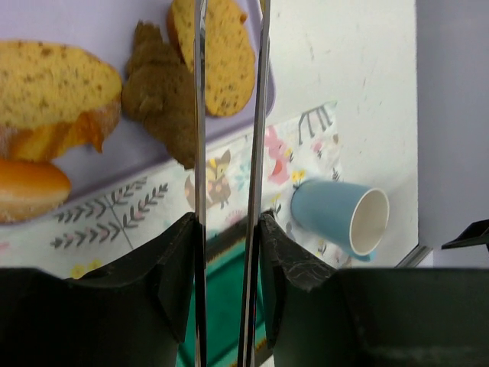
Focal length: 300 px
**The lilac tray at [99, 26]: left or right of the hand?**
Left

**Figure out the distance from the fingertips to the blue cup. (Unit: cm)**
About 22.4 centimetres

**Please report the left/right offset of the bread at [59, 93] from the gripper. (Unit: cm)**
11.4 centimetres to the left

